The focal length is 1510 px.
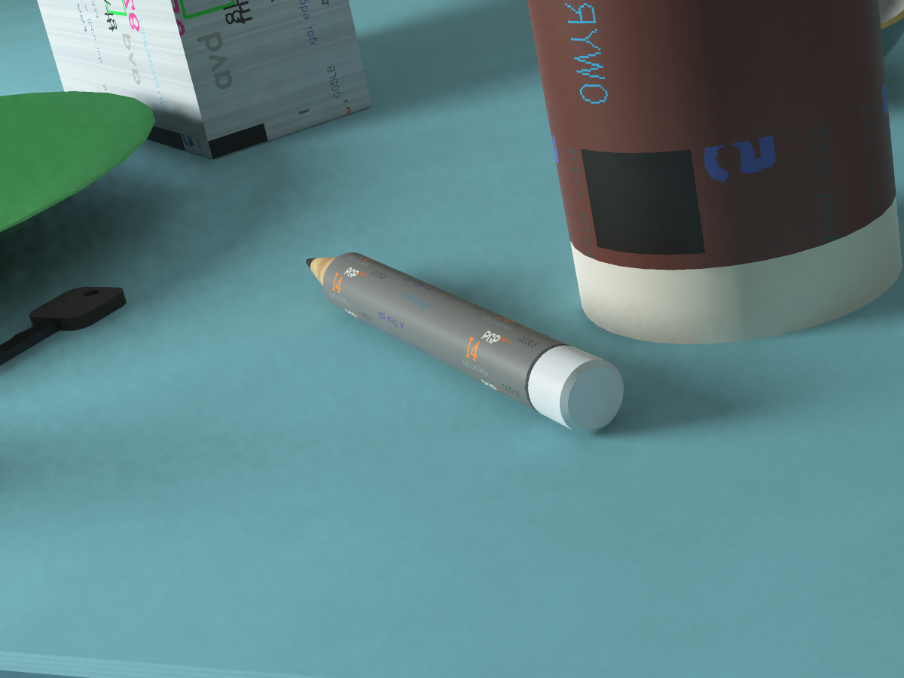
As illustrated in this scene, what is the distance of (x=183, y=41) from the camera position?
0.477 m

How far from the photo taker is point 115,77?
1.789ft

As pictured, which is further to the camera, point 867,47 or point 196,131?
point 196,131

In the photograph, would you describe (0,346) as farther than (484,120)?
No

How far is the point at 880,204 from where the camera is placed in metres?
0.280

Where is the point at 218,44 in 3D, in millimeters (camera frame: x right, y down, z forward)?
(-75, -95, 484)

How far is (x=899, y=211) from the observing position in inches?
12.77

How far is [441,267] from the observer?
0.349m

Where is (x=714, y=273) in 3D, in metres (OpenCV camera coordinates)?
(0.048, -0.012, 0.274)

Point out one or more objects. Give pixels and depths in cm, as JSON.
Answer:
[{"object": "marker", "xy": [476, 341], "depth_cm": 27.4}]

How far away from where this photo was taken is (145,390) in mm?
315

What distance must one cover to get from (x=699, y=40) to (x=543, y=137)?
0.182 metres

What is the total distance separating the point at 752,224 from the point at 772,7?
38 millimetres

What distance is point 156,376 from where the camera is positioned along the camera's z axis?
1.053 feet

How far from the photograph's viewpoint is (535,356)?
0.850ft

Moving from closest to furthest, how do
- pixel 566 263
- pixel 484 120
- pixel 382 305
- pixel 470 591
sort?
pixel 470 591 < pixel 382 305 < pixel 566 263 < pixel 484 120

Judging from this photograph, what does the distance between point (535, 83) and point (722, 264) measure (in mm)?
242
